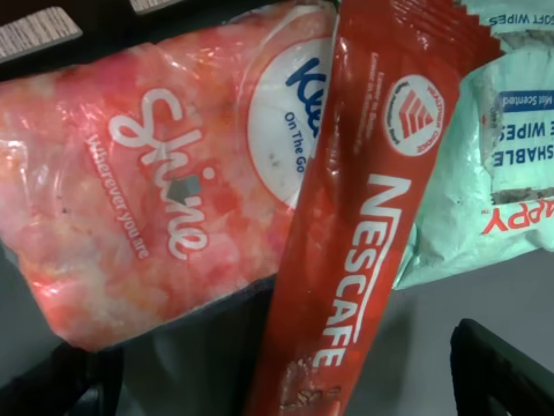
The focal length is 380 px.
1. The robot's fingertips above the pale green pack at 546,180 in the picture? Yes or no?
No
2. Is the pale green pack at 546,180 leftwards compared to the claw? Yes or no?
No
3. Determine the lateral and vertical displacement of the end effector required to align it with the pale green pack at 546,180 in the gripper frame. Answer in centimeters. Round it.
Right 7 cm, then up 4 cm
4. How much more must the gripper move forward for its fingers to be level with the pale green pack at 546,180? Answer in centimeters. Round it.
2 cm
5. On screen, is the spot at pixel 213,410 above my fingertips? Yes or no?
No
